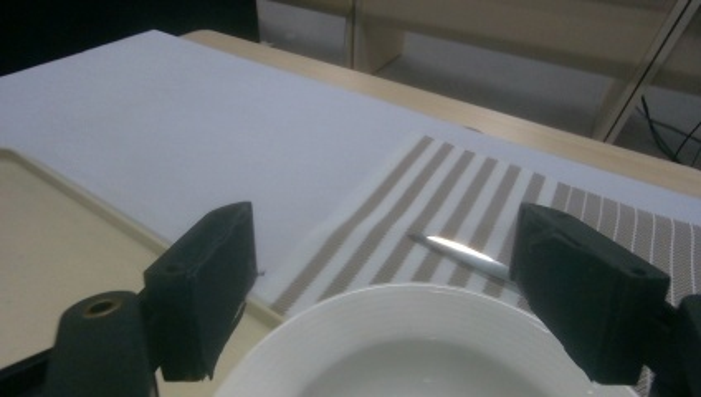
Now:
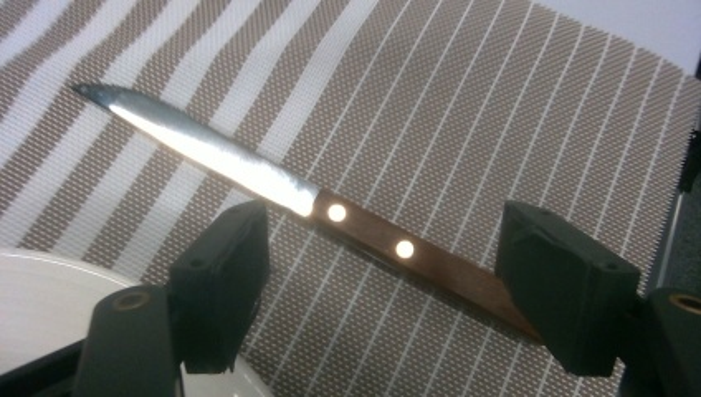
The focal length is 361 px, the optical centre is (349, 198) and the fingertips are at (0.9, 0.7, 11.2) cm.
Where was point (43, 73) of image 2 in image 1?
[392, 229]
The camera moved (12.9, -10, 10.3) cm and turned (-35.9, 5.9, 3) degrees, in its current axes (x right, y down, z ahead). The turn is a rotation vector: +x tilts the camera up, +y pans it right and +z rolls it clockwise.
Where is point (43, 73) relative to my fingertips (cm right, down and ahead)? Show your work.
In image 1: (392, 229)
Lens distortion: small
With the camera's turn undone = (392, 229) rotated by (35.9, -5.9, -3) degrees = (352, -20)
Shift in x = 352 - 43 = 309 px
Pixels from centre = 352 - 349 = 3 px
Depth = (focal length * move right - pixels from centre * move ahead) / shift = (361 * 12.9 - 3 * 10.3) / 309 = (4656.9 - 30.9) / 309 = 4626 / 309 = 15.0 cm
Right of the camera ≈ -12.9 cm
Down from the camera ≈ -5.2 cm
From the fingertips = (right, down, depth) - fingertips = (-12.9, -5.2, 15.0) - (0.9, 0.7, 11.2) = (-13.8, -5.9, 3.8) cm
Would the fingertips close on that exact spot? no
